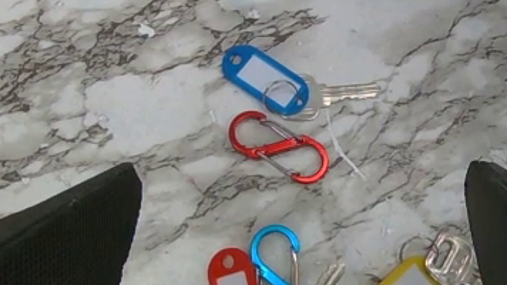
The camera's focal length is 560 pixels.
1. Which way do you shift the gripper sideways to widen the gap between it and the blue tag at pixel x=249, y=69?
Right.
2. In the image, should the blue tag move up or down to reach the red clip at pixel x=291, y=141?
Down.
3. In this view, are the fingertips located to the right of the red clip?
Yes.
